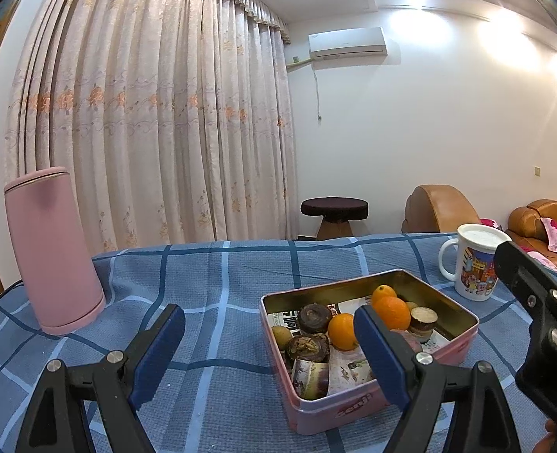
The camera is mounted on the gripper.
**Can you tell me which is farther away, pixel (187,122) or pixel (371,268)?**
pixel (187,122)

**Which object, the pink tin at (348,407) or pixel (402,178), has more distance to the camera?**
pixel (402,178)

